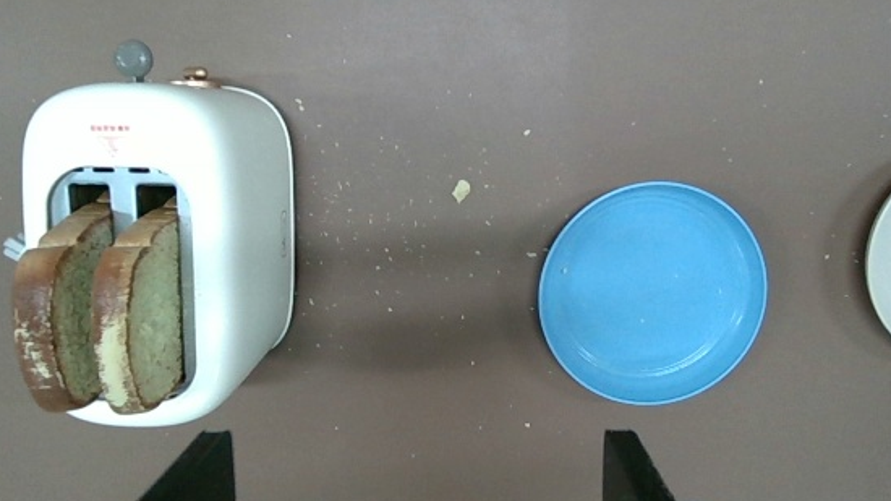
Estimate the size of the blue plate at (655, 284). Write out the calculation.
True size: about 19.5 cm
Edges: (540, 293), (765, 293)
Size in the image = 765 - 540 = 225 px
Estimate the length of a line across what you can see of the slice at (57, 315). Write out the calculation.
True size: about 10.5 cm
Edges: (50, 411), (65, 220)
Size in the image = sqrt((65 - 50)^2 + (411 - 220)^2) = 192 px
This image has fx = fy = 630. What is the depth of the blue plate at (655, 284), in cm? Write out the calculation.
Distance from the camera = focal length * true size / size in the image = 630 * 19.5 / 225 = 54.6 cm
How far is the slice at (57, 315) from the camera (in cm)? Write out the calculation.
Distance from the camera = focal length * true size / size in the image = 630 * 10.5 / 192 = 34.5 cm
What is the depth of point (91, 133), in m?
0.375
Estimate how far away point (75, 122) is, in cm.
37.4
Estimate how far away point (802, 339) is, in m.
0.569
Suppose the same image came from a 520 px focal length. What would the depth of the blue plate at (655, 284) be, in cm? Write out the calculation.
Distance from the camera = focal length * true size / size in the image = 520 * 19.5 / 225 = 45.1 cm
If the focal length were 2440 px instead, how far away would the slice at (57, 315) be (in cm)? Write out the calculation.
Distance from the camera = focal length * true size / size in the image = 2440 * 10.5 / 192 = 133.4 cm
